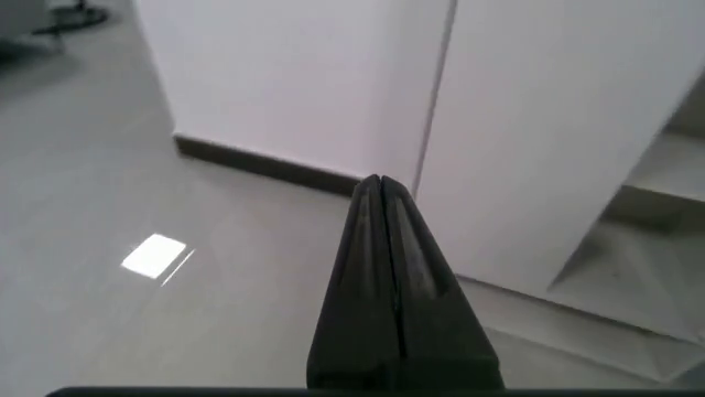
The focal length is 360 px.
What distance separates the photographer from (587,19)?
265mm

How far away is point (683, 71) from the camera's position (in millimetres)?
266

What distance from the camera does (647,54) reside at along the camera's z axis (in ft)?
0.880

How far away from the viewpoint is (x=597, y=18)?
26.3 cm

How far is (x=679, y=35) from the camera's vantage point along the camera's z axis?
25.3 cm

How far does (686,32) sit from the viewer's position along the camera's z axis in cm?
25.1
